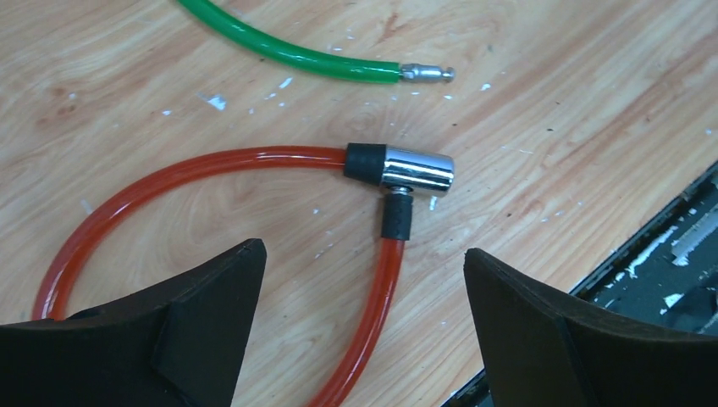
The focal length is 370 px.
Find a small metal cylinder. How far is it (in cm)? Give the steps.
Location: (420, 171)
Endpoints: (384, 166), (453, 178)
Span in pixels = sqrt((453 - 384)^2 + (178 - 166)^2) = 70 px
Real span ≈ 3.9 cm
Depth = focal length * real span / span in pixels = 370 * 3.9 / 70 = 20.6 cm
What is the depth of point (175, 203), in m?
0.206
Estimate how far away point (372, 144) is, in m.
0.203
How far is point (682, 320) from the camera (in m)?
0.240
